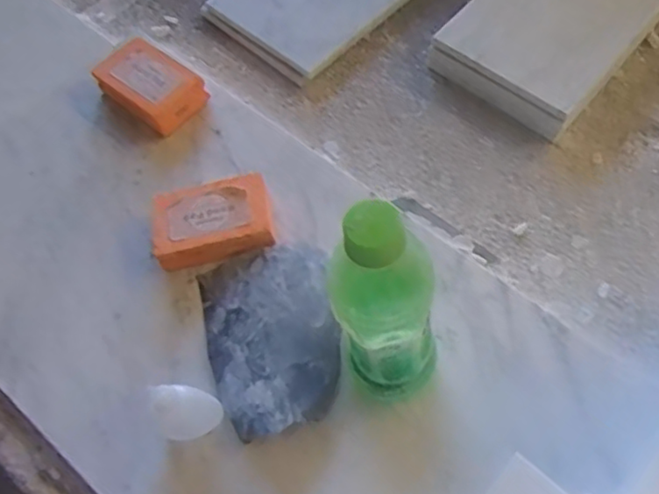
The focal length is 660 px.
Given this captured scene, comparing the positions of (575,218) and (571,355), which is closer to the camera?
(571,355)

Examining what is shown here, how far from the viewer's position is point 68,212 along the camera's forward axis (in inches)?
23.46

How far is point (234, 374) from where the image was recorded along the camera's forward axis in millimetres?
494

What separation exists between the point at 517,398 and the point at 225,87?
38.3 cm

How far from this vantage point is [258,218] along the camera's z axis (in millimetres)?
534

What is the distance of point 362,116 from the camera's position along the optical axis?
24.23 inches

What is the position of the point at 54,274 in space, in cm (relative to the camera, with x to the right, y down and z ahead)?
(-22.2, 2.1, 57.0)

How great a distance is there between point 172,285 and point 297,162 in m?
0.150

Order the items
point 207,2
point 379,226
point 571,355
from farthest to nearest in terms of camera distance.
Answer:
point 207,2, point 571,355, point 379,226

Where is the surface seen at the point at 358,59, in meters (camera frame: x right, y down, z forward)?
(0.029, -0.186, 0.645)

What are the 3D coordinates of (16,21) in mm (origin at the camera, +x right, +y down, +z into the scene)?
(-343, -250, 752)

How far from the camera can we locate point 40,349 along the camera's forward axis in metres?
0.539

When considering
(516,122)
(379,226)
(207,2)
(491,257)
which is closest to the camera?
(379,226)

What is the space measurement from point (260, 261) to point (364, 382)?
13.3 centimetres

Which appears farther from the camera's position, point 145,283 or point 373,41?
point 373,41

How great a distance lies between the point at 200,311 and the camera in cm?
53.6

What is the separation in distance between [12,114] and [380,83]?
359 mm

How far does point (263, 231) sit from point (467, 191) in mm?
180

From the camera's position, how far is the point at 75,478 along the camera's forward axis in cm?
50.0

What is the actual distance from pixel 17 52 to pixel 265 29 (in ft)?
1.029

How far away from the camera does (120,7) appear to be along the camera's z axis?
0.695 metres

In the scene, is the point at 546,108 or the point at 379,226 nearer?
the point at 379,226

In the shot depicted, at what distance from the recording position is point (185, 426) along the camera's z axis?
486 mm
